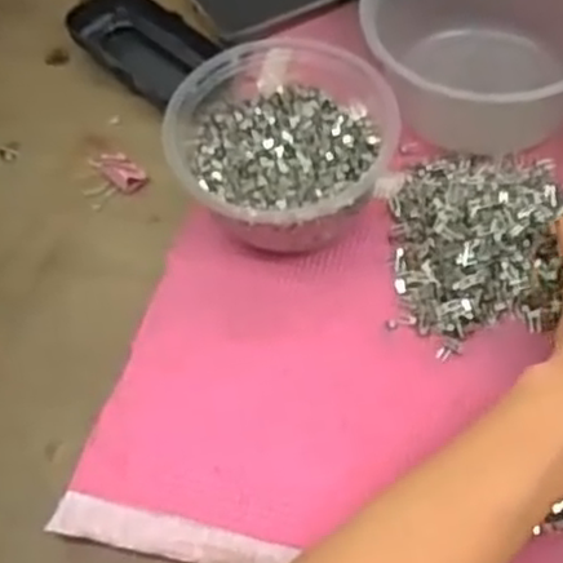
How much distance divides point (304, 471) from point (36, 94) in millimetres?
310

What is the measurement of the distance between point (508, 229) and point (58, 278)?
0.248m

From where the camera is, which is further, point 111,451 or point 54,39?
point 54,39

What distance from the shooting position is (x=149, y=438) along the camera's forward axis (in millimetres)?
426

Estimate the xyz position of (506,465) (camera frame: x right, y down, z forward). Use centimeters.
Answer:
(8.9, 7.2, 33.5)

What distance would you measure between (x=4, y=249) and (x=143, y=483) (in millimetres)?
173

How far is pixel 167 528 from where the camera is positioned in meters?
0.404

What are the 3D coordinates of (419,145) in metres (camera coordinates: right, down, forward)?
(0.081, -0.079, 0.514)

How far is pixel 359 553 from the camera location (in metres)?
0.315

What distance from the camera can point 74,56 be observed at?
0.599 meters

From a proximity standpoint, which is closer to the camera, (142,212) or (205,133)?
(205,133)

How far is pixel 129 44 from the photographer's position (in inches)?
23.50

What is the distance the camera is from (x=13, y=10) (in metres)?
0.616

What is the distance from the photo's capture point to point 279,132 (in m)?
0.493

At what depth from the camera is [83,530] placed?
40.9cm

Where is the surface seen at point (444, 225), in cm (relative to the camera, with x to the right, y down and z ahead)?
(8.7, -2.9, 46.1)

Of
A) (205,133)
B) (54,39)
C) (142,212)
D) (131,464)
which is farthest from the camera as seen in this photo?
(54,39)

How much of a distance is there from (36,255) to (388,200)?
0.198 metres

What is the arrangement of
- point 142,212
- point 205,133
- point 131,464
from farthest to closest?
1. point 142,212
2. point 205,133
3. point 131,464

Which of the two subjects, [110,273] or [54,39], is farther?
[54,39]

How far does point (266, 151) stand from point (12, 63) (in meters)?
0.205

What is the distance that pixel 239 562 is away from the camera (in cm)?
39.5

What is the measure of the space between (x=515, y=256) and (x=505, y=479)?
154mm
